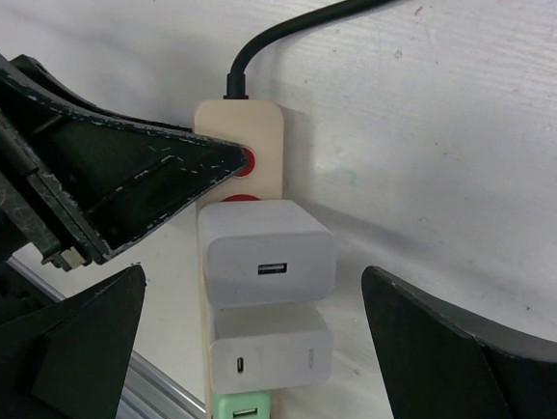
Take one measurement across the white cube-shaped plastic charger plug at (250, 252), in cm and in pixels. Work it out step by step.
Actual size ≈ 5.3 cm
Edges: (203, 257), (334, 246)
Size in pixels = sqrt((334 - 203)^2 + (257 - 246)^2) = 131 px
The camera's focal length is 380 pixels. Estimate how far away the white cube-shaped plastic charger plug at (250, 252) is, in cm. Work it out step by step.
Depth = focal length * actual size / size in pixels = 380 * 5.3 / 131 = 15.4 cm
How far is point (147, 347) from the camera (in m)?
0.343
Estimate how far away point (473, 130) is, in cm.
17.1
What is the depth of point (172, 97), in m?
0.255
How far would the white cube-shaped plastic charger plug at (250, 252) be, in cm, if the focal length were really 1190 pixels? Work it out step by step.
Depth = focal length * actual size / size in pixels = 1190 * 5.3 / 131 = 48.1 cm
